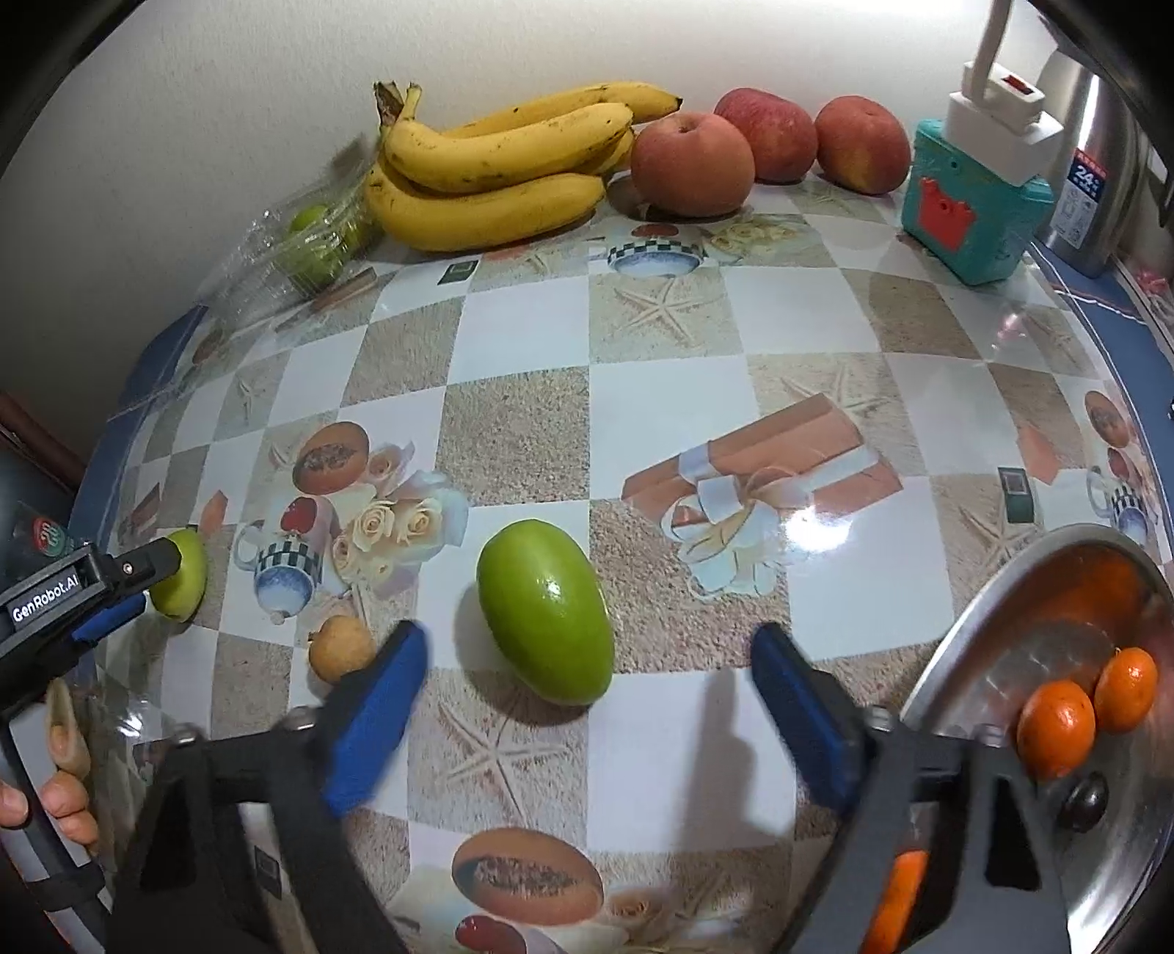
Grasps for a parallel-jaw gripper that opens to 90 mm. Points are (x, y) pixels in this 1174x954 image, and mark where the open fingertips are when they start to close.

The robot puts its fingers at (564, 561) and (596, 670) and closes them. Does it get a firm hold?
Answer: No

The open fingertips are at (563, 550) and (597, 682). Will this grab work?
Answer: No

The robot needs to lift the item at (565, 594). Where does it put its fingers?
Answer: [[478, 644], [643, 594]]

